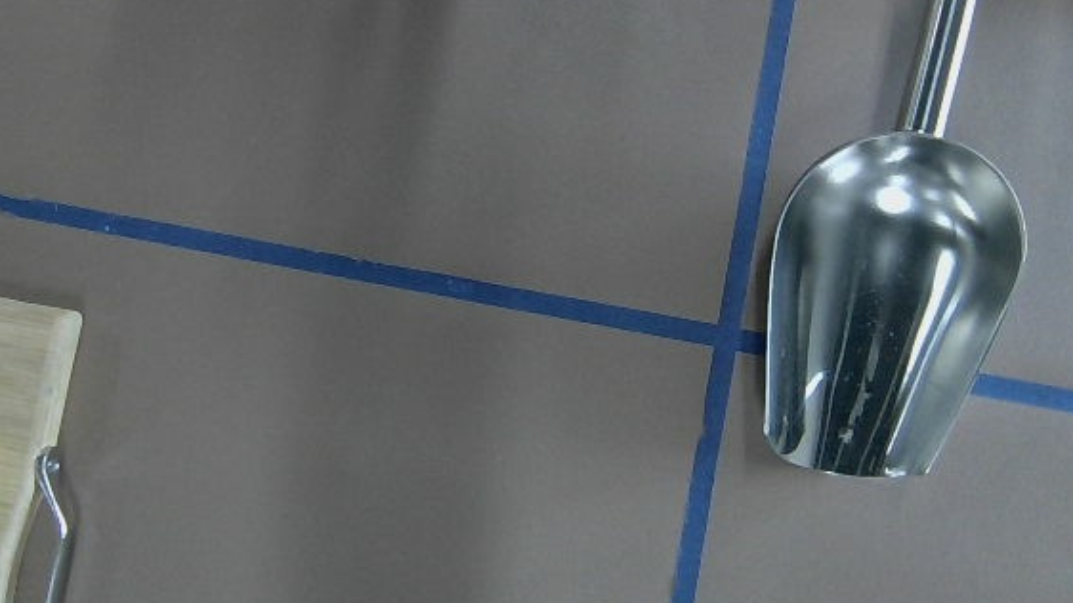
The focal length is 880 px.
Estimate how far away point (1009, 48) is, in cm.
39.9
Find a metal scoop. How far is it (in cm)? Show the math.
Position in the image: (888, 317)
Endpoints: (821, 157), (1025, 233)
Apparent size = √((1025 − 821)² + (233 − 157)²) = 218 px
Real size ≈ 8.4 cm
Depth = focal length × real size ÷ apparent size = 880 × 8.4 ÷ 218 = 33.9 cm
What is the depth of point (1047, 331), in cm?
38.7
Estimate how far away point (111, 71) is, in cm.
41.8
